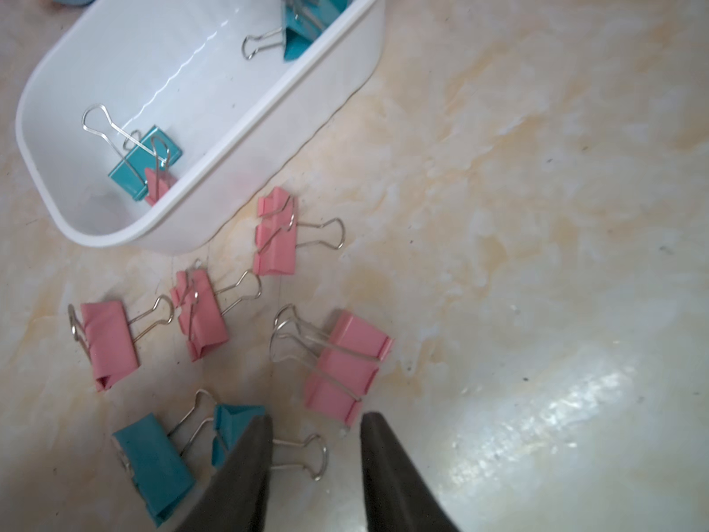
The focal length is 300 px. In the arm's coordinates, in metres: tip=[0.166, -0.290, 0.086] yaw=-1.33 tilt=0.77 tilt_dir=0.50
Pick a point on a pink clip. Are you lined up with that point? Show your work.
Pink clip: pixel (356, 344)
Going straight down, the gripper lands at: (342, 399)
Gap right in the picture ≈ 0.009 m
Gap up in the picture ≈ 0.027 m
Picture right, in the arm's axes = (cos(yaw), sin(yaw)) = (cos(-1.33), sin(-1.33)) = (0.238, -0.971)
Picture up, in the arm's axes = (-sin(yaw), cos(yaw)) = (0.971, 0.238)
Move = gap right · picture right + gap up · picture up = 0.009 · (0.238, -0.971) + 0.027 · (0.971, 0.238) = (0.028, -0.002) m
Target = tip + move = (0.166, -0.290) + (0.028, -0.002) = (0.194, -0.292) m
Distance to move = √(0.028² + (-0.002)²) = 0.028 m
Lined up (within 0.02 m)? 0.028 ≥ 0.02, so no
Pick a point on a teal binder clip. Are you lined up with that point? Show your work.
Teal binder clip: pixel (129, 172)
Going straight down, the gripper lands at: (342, 399)
Gap right in the picture ≈ -0.160 m
Gap up in the picture ≈ 0.146 m
Picture right, in the arm's axes = (cos(yaw), sin(yaw)) = (cos(-1.33), sin(-1.33)) = (0.238, -0.971)
Picture up, in the arm's axes = (-sin(yaw), cos(yaw)) = (0.971, 0.238)
Move = gap right · picture right + gap up · picture up = -0.160 · (0.238, -0.971) + 0.146 · (0.971, 0.238) = (0.104, 0.190) m
Target = tip + move = (0.166, -0.290) + (0.104, 0.190) = (0.270, -0.100) m
Distance to move = √(0.104² + 0.190²) = 0.217 m
Lined up (within 0.02 m)? 0.217 ≥ 0.02, so no
